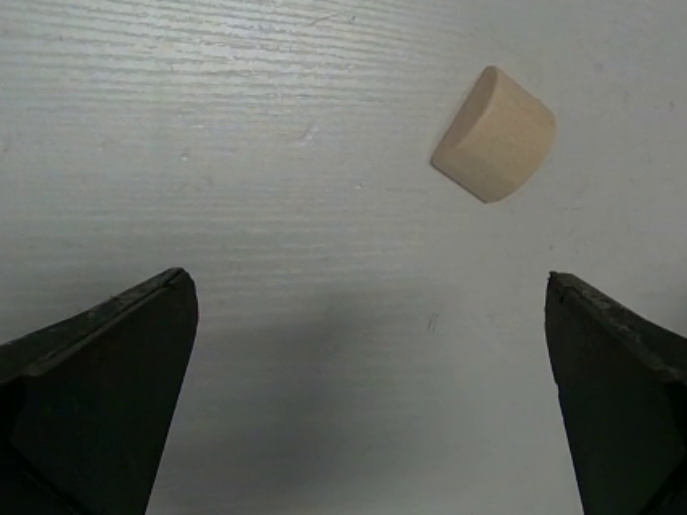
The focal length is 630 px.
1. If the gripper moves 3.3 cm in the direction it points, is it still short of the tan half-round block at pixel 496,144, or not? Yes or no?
yes
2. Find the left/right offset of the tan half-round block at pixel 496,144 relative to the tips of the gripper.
4.2 cm right
